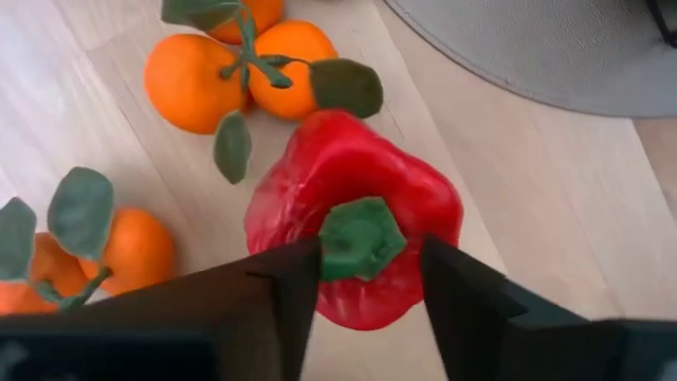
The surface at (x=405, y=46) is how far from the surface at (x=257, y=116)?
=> 8.7cm
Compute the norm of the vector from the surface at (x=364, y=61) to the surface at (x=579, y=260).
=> 16.9cm
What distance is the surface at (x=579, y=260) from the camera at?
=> 19.8cm
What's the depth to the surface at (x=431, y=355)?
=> 20.8cm
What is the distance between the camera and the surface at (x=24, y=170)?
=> 19.2cm
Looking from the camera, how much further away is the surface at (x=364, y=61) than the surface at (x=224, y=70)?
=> 3.5cm
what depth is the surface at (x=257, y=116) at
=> 18.4cm
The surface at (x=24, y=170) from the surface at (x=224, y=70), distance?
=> 14.2cm
